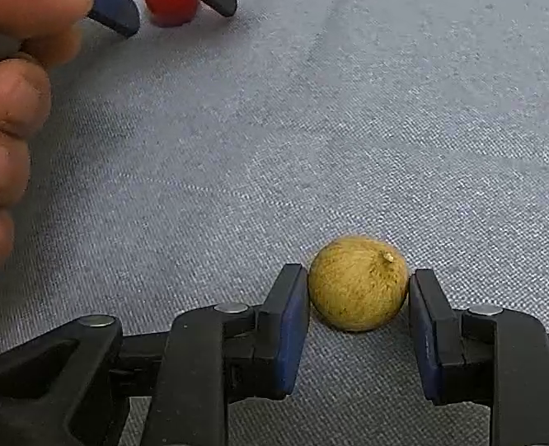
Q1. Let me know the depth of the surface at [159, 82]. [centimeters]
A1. Roughly 26.7 cm.

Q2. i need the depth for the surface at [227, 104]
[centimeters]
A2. Roughly 24.9 cm.

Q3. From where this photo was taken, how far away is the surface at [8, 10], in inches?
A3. Roughly 5.0 in.

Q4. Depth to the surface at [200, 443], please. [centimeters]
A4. Roughly 6.6 cm.

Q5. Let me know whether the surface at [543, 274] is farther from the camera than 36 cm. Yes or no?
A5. No.

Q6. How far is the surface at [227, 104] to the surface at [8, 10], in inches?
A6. Roughly 5.1 in.

